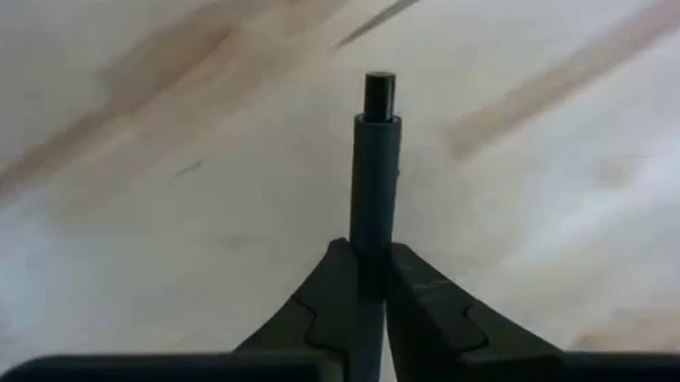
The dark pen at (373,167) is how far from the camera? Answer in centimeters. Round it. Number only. 10
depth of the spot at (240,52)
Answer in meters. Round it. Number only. 0.10
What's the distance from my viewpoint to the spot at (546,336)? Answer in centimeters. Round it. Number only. 16
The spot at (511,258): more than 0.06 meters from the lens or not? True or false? true
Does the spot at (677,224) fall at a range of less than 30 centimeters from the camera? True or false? true
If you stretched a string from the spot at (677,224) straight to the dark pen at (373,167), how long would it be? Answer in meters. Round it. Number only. 0.13
